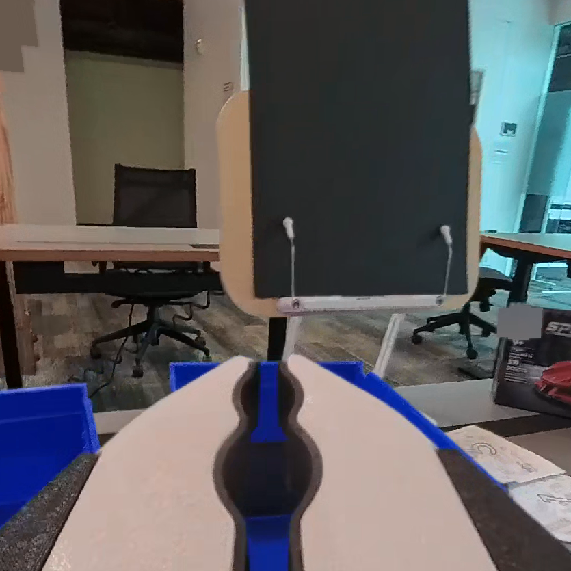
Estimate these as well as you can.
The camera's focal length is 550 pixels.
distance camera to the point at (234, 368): 4.7 in
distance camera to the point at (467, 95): 29.0 in
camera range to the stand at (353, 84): 26.5 in
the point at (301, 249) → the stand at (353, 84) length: 7.5 in
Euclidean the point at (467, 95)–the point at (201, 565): 29.6 in
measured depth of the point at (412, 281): 27.1 in
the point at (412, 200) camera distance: 27.4 in
